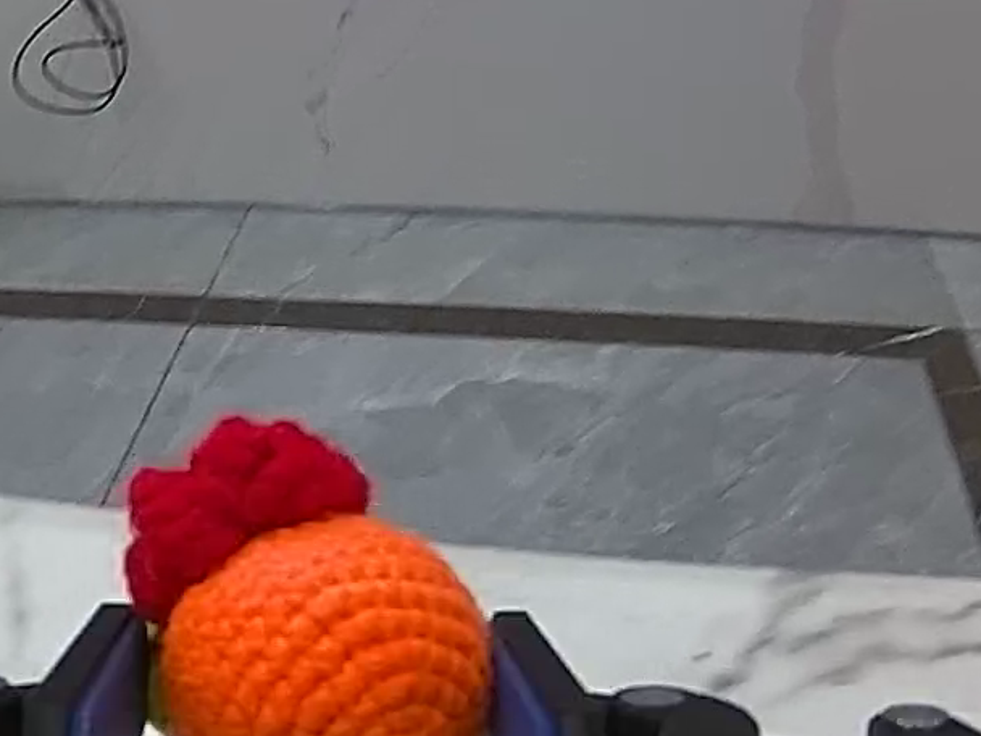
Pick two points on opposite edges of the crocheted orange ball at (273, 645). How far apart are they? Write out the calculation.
True size ≈ 3.3 cm
Endpoints: (165, 716), (426, 546)
Size in the image = √((426 − 165)² + (716 − 546)²) = 311 px
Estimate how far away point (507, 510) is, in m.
0.982
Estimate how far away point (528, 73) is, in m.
1.288
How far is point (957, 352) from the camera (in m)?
1.097
